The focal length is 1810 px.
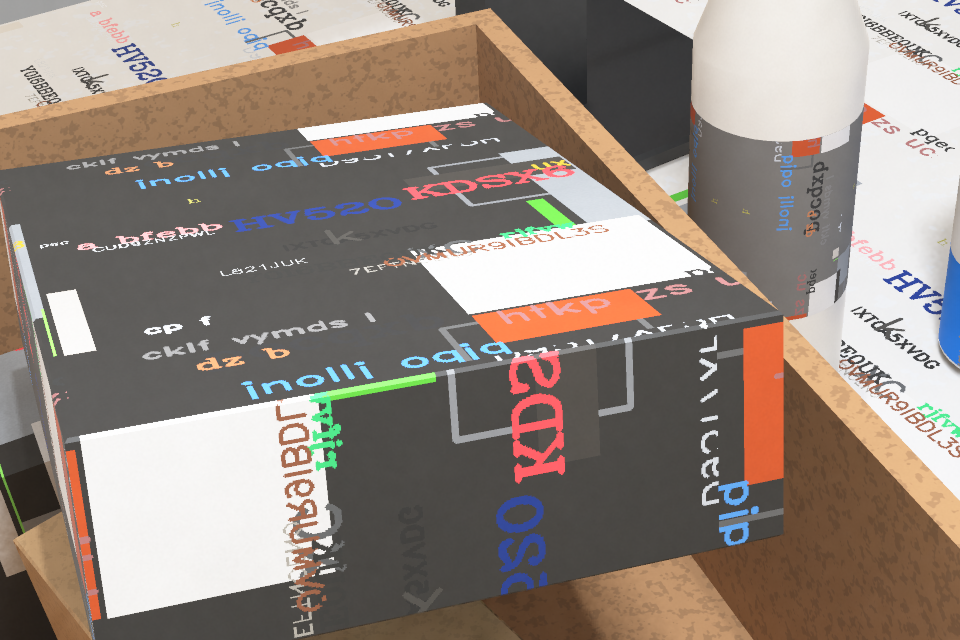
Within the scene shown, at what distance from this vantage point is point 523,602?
1.955 feet

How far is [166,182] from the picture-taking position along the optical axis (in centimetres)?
53.1

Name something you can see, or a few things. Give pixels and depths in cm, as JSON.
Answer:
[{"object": "box", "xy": [377, 376], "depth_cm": 38.4}]

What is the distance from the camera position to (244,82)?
656mm

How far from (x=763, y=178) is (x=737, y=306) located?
0.219 metres

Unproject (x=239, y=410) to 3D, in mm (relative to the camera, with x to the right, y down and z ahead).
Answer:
(-50, 19, 373)

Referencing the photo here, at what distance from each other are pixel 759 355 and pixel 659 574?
0.692 feet

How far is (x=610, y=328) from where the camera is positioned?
0.402 m

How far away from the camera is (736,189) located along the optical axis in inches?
24.68

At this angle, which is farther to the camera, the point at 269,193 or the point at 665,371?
the point at 269,193

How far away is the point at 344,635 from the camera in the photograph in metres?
0.467

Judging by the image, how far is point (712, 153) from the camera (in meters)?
0.627

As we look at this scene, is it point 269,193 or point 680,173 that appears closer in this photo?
point 269,193

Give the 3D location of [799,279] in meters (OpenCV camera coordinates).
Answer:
(0.114, -0.014, 0.645)

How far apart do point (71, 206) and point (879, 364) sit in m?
0.332

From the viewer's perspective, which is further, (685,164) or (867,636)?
(685,164)

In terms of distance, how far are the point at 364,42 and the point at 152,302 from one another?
0.848 ft

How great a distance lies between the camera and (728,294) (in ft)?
1.369
